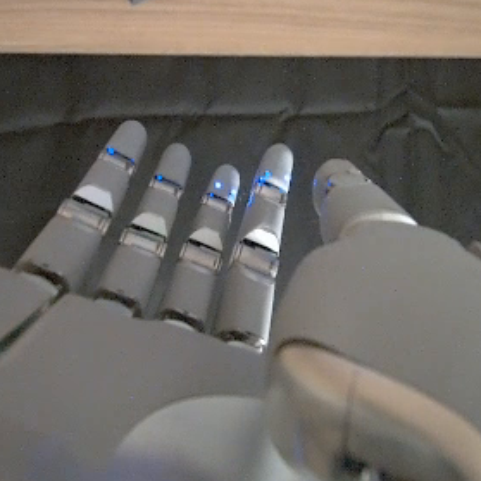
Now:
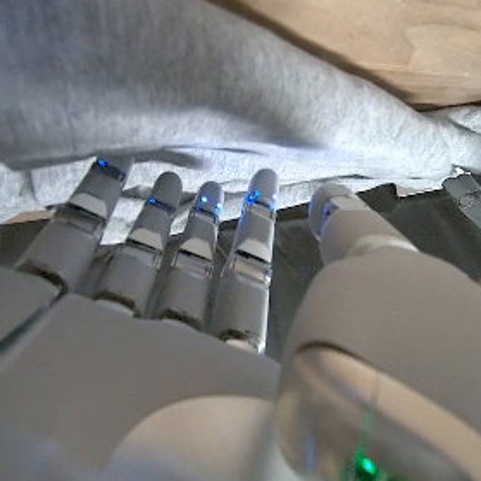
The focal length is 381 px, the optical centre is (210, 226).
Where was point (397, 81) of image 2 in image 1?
out of view
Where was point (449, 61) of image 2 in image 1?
out of view
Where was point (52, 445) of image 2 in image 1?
moved
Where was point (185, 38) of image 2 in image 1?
out of view
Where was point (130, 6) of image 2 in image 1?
out of view
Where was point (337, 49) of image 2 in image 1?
out of view
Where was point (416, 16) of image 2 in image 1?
out of view
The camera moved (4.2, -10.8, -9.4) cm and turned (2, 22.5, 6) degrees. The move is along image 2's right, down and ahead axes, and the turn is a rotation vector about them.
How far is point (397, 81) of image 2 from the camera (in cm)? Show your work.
In image 1: out of view, so can't triangulate
Estimated depth: about 18.5 cm
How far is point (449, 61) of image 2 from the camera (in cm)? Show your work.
In image 1: out of view, so can't triangulate
Estimated depth: about 17.2 cm
